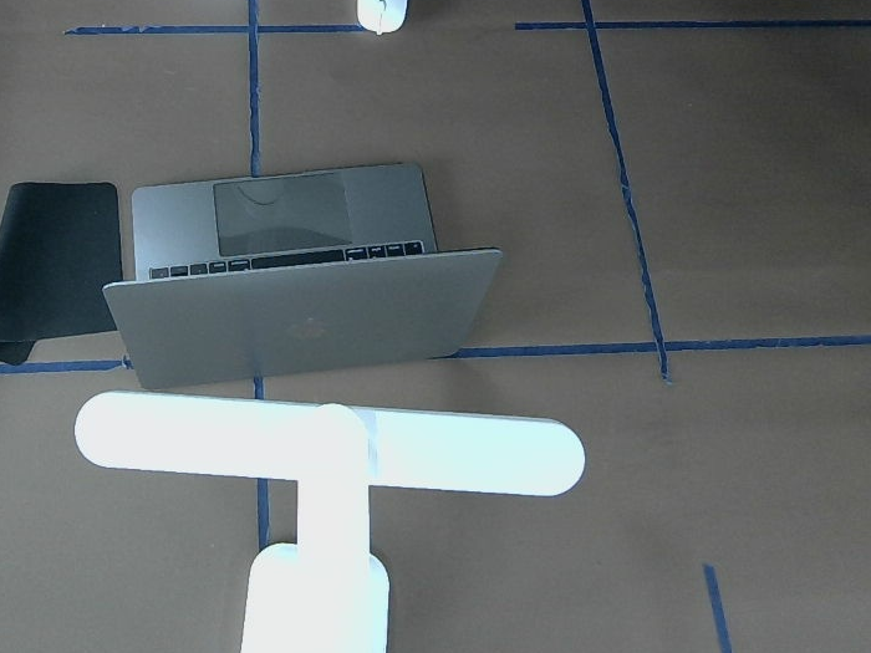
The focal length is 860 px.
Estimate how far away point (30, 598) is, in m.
0.739
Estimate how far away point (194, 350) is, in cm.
74.0
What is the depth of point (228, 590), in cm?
75.1
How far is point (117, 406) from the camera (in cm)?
46.4
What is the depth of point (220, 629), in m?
0.736
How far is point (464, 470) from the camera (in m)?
0.462
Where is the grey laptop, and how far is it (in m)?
(291, 277), 0.653 m
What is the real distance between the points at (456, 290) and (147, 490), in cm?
33.5
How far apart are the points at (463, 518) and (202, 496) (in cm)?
23.9
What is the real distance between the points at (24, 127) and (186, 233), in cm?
22.2
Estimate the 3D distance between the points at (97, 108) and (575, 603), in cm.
68.9
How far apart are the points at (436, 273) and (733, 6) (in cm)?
64.4
